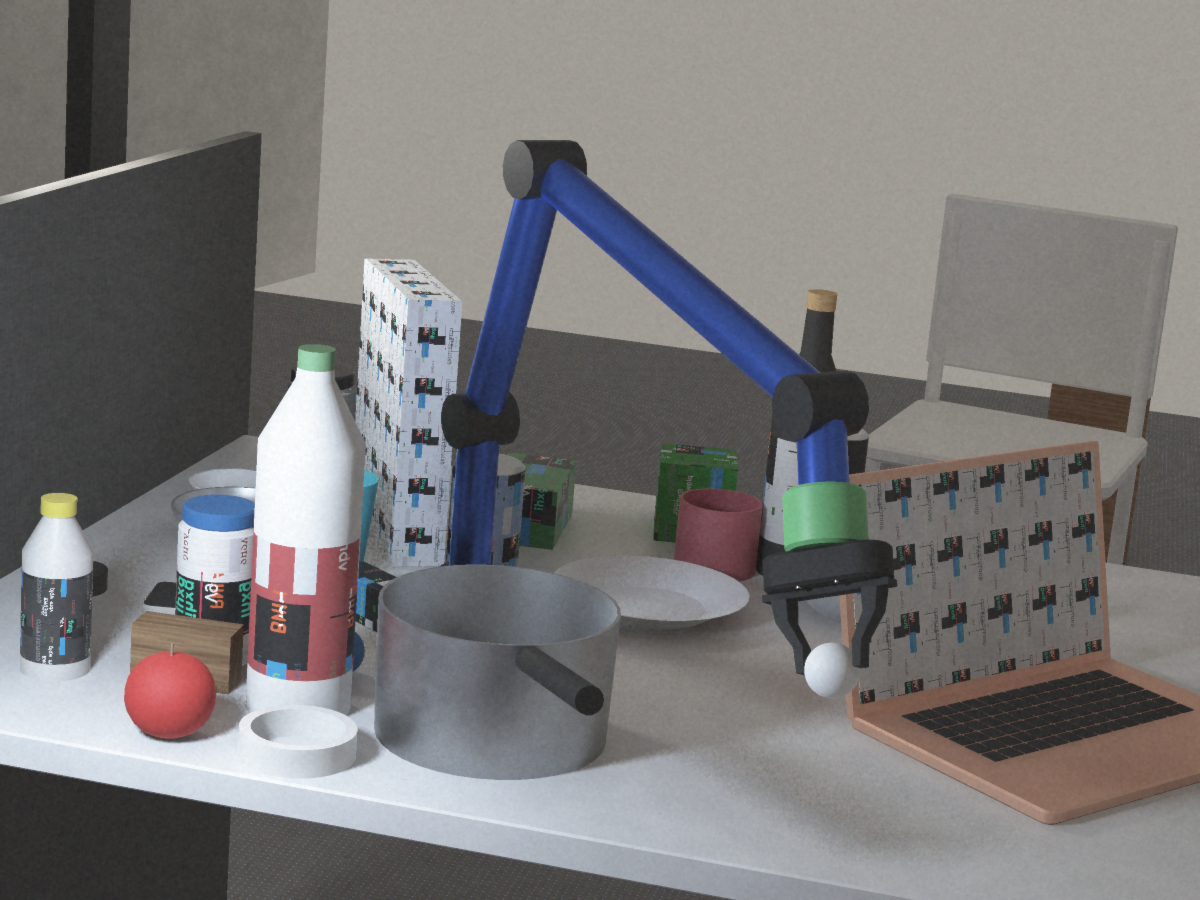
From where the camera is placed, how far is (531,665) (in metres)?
1.750

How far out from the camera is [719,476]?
96.73 inches

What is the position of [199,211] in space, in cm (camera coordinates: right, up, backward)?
(-44.2, 26.3, -252.5)

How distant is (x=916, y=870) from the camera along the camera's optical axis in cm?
172.5

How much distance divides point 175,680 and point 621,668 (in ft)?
1.475

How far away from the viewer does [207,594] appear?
1.973m

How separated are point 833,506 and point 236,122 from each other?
5258mm

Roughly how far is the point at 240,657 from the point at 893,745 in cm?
56.5

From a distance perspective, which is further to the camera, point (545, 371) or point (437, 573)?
point (545, 371)

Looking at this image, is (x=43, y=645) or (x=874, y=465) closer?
(x=43, y=645)

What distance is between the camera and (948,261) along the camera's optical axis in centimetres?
422.4

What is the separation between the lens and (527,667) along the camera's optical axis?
1.758m

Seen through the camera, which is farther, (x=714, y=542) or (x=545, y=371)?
(x=545, y=371)

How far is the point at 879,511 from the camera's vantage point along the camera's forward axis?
2.006 meters

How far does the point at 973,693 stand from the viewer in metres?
2.070

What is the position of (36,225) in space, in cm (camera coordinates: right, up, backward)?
(-53.0, 21.1, -215.2)

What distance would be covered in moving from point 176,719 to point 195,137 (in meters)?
4.954

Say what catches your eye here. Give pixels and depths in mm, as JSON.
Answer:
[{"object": "pot", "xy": [494, 685], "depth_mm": 1799}, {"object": "block", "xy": [194, 641], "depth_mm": 1942}]
